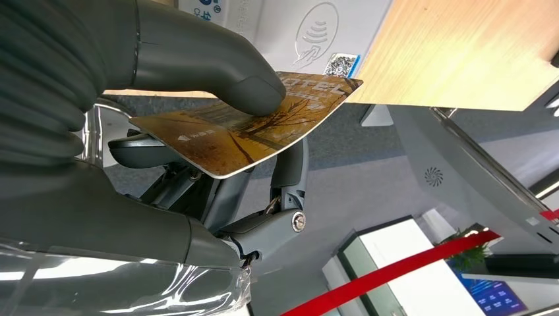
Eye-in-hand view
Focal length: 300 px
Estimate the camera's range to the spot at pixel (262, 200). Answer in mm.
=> About 1990 mm
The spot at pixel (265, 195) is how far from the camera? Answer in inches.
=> About 77.0 in
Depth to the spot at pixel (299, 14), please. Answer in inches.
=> About 6.3 in
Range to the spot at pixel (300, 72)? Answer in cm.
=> About 18.9 cm
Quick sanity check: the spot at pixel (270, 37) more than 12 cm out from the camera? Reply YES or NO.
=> YES
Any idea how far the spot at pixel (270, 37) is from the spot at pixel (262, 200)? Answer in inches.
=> About 73.3 in
